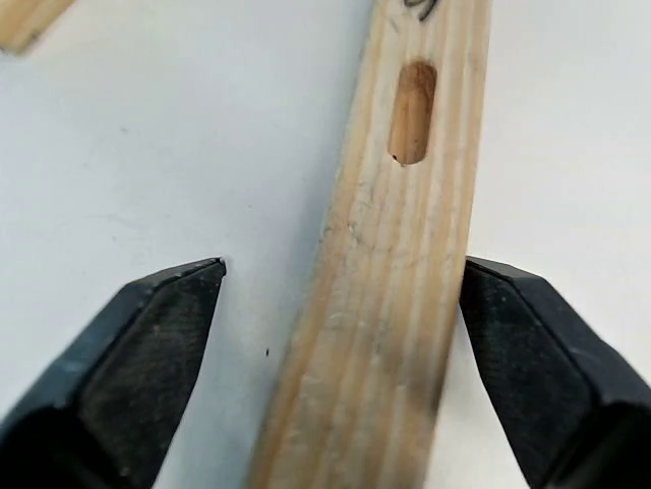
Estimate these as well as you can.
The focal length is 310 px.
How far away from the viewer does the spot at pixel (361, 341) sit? 7.5 centimetres
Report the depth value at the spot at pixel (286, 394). 7.3 centimetres
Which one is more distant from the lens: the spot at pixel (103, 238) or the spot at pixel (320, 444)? The spot at pixel (103, 238)
